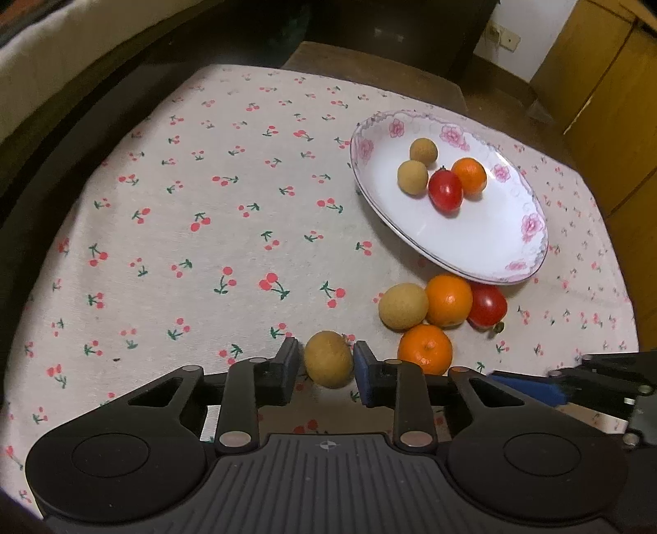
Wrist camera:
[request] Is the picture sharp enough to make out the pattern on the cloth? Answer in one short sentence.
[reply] Yes, the small printed pattern on the cloth is clear.
[request] Camera distance of the cherry-print cloth at 205,230? Answer in a sentence.
[reply] The camera is 7.8 inches from the cherry-print cloth at 205,230.
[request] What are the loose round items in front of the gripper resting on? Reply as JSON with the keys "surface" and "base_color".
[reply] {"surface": "tablecloth", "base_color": "white"}
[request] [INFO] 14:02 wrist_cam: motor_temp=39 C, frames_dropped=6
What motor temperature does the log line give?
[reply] 39 C
[request] Which is the more faraway one, the white floral plate at 485,242 or the brown longan at 329,360? Tell me briefly.
[reply] The white floral plate, I'd say.
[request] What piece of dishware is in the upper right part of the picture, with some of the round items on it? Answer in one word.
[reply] Plate
